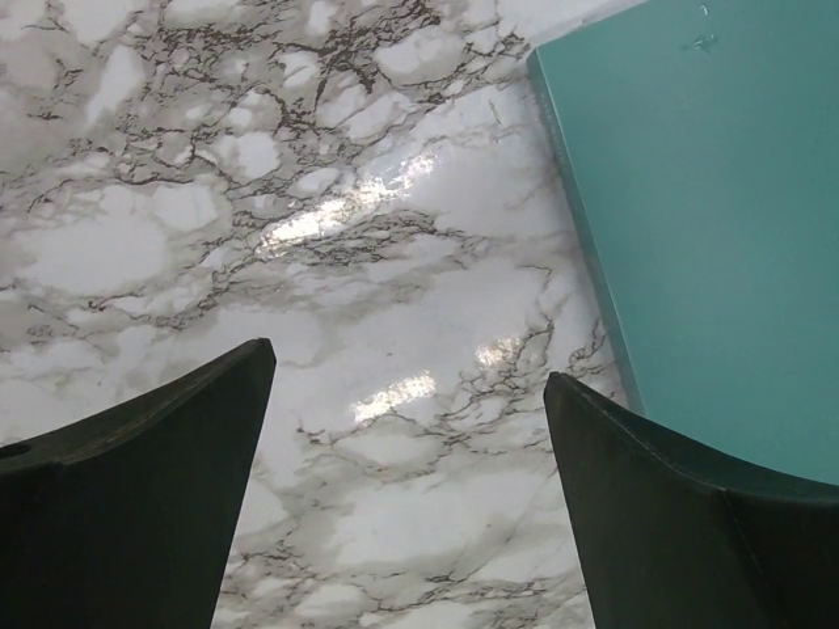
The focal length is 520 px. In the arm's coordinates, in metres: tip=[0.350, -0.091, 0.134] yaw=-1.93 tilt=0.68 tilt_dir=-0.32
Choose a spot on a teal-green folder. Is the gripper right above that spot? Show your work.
Teal-green folder: pixel (691, 112)
Where the gripper would land: (418, 312)
Error right in the picture: about 0.128 m
Error up in the picture: about 0.095 m
Picture right, in the arm's axes = (cos(yaw), sin(yaw)) = (cos(-1.93), sin(-1.93)) = (-0.352, -0.936)
Picture up, in the arm's axes = (-sin(yaw), cos(yaw)) = (0.936, -0.352)
Move = error right * picture right + error up * picture up = 0.128 * (-0.352, -0.936) + 0.095 * (0.936, -0.352) = (0.044, -0.153) m
Target = tip + move = (0.350, -0.091) + (0.044, -0.153) = (0.394, -0.244) m
Length of the move = sqrt(0.044^2 + (-0.153)^2) = 0.159 m
Lined up (within 0.02 m)? 0.159 >= 0.02, so no
